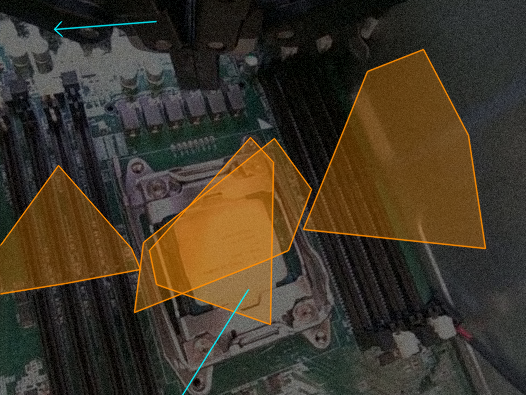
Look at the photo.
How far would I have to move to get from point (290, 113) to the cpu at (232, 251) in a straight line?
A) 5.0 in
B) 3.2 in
B
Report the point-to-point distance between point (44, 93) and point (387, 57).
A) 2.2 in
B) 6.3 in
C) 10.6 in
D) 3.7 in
B
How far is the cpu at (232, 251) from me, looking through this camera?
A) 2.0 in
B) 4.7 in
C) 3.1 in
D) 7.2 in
D
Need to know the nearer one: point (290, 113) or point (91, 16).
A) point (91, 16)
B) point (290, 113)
A
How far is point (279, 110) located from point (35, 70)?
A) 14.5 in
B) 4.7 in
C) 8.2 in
B
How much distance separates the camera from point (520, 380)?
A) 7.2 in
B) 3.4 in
A
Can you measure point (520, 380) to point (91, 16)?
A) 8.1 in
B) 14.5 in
A
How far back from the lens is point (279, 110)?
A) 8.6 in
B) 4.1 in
A
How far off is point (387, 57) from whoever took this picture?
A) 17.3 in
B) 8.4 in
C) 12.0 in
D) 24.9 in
B
